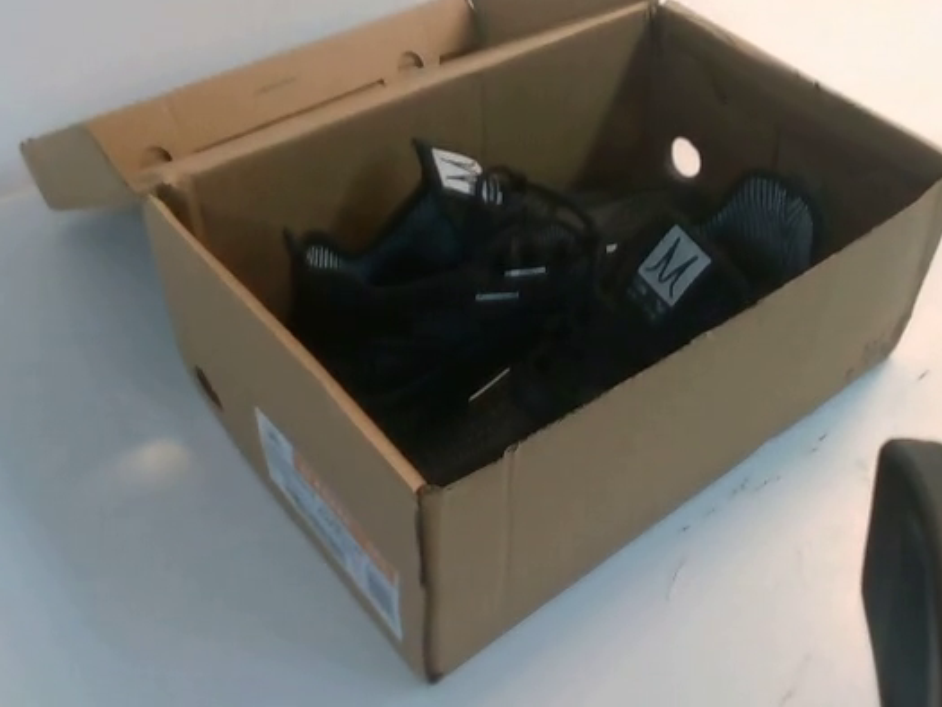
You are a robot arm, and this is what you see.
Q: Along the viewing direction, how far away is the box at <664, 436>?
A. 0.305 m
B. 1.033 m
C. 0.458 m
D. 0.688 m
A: C.
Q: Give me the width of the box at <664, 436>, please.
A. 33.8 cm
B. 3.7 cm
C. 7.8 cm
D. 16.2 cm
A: A.
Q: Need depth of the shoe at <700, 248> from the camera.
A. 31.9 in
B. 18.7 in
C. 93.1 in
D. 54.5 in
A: B.
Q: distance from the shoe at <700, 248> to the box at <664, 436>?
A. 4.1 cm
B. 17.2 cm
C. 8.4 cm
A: C.
